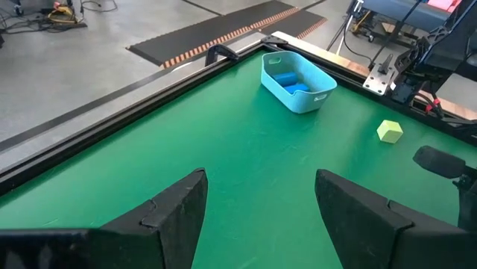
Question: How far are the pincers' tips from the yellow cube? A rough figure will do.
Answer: Roughly 44 centimetres

